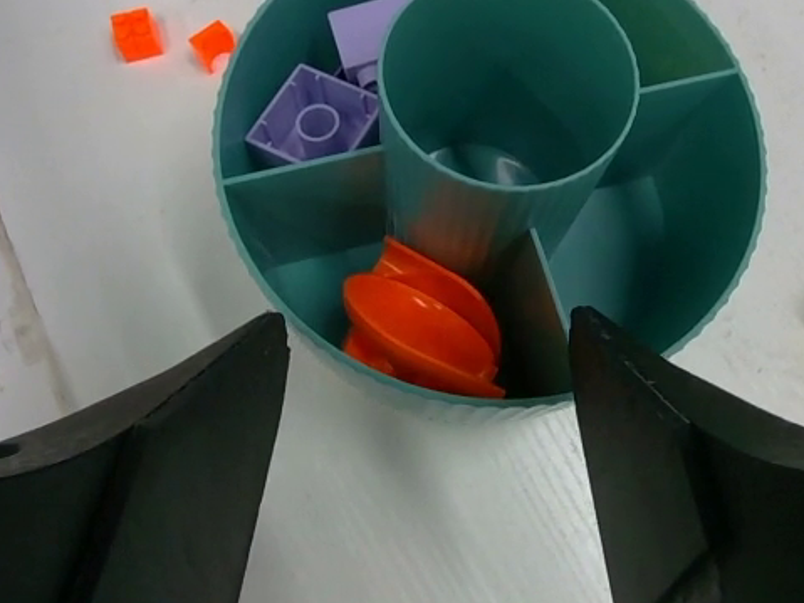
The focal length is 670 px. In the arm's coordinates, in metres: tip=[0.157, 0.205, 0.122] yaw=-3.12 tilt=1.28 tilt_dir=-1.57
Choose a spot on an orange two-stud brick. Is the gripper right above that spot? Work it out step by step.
Orange two-stud brick: pixel (136, 37)
Spot straight below the gripper: (425, 352)
Gap right in the picture ≈ -0.121 m
Gap up in the picture ≈ 0.148 m
Picture right, in the arm's axes = (cos(yaw), sin(yaw)) = (cos(-3.12), sin(-3.12)) = (-1.000, -0.022)
Picture up, in the arm's axes = (-sin(yaw), cos(yaw)) = (0.022, -1.000)
Move = gap right * picture right + gap up * picture up = -0.121 * (-1.000, -0.022) + 0.148 * (0.022, -1.000) = (0.124, -0.145) m
Goal = tip + move = (0.157, 0.205) + (0.124, -0.145) = (0.281, 0.060) m
Length of the move = sqrt(0.124^2 + (-0.145)^2) = 0.191 m
Lined up (within 0.02 m)? 0.191 >= 0.02, so no
